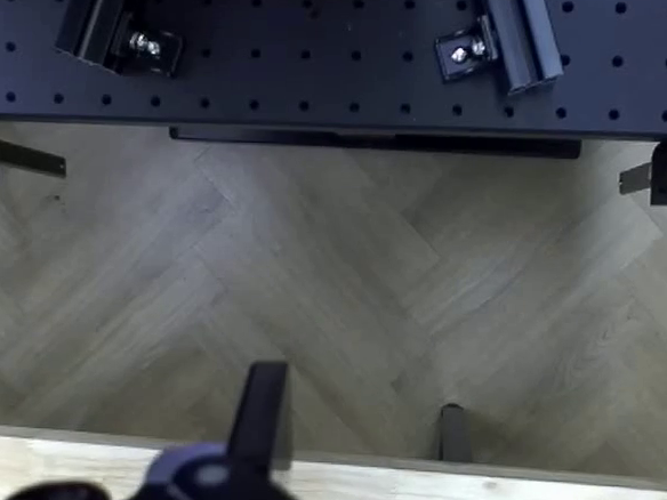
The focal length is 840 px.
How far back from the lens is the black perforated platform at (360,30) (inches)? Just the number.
22.6
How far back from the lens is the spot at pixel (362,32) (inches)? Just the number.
22.6
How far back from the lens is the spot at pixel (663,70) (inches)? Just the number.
21.8
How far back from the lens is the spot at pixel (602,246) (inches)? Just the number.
48.6
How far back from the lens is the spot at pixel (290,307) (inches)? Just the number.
50.7
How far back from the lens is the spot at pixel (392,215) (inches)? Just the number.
50.0
